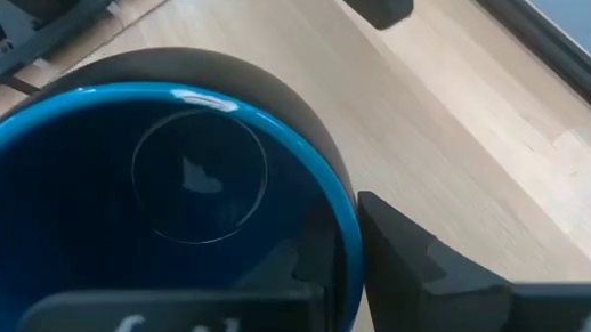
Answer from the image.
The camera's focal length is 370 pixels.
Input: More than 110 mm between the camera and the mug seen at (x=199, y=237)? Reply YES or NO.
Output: YES.
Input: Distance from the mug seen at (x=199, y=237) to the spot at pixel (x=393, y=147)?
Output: 11 cm.
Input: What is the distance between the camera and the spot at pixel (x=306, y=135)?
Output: 8 cm.
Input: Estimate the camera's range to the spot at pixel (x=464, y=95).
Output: 34 cm.
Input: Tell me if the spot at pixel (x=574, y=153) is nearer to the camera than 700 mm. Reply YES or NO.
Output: YES.
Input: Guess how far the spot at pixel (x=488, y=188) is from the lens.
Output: 19 cm.
